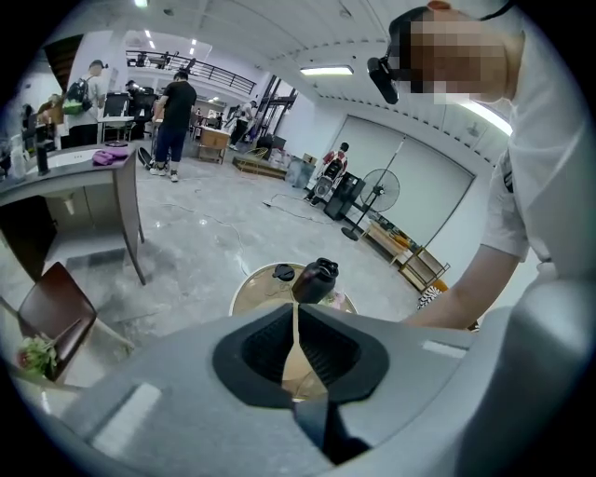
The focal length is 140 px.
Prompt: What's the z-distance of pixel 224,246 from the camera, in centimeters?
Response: about 122.8 centimeters

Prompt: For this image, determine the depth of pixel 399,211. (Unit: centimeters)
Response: about 295.1 centimeters

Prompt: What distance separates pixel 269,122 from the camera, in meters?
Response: about 5.946 meters

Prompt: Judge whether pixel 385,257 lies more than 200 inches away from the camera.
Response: no

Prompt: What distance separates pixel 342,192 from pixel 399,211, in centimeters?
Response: about 150.9 centimeters

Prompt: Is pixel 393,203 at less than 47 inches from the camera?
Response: no

